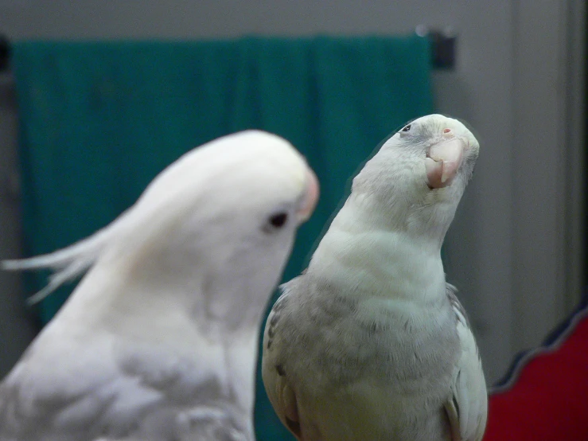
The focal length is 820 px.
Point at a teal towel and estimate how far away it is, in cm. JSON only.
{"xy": [196, 105], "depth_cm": 110.2}
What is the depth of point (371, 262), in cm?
57.8
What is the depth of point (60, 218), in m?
1.076
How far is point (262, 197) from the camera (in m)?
0.474
